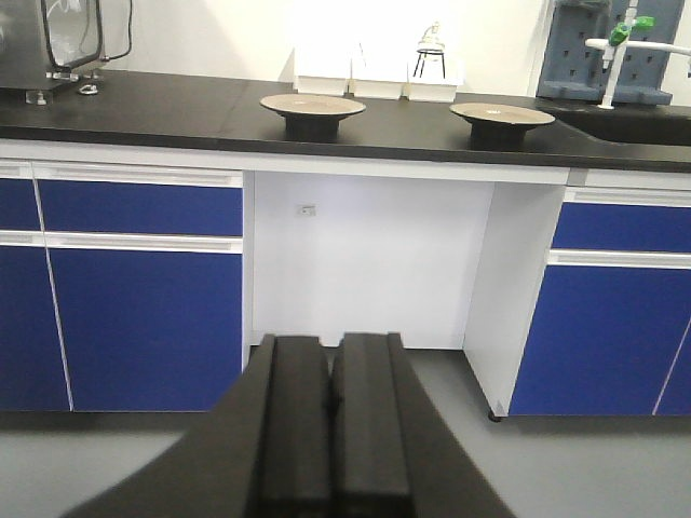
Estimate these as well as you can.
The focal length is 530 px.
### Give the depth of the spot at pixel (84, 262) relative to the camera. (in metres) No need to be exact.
1.11 m

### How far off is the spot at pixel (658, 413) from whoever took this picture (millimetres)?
1378 mm

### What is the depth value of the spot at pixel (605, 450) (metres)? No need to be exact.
1.36 m

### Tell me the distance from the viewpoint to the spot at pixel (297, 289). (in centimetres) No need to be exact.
158 cm

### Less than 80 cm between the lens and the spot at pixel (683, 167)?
no

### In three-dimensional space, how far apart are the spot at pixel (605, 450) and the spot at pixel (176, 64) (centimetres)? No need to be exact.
161 cm

